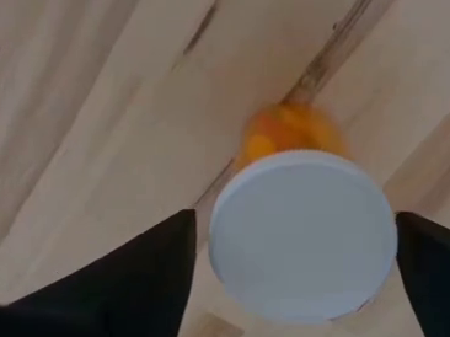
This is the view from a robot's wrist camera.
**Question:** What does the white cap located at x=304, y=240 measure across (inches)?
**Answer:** 1.7

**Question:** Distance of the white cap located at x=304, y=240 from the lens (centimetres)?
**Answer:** 9.3

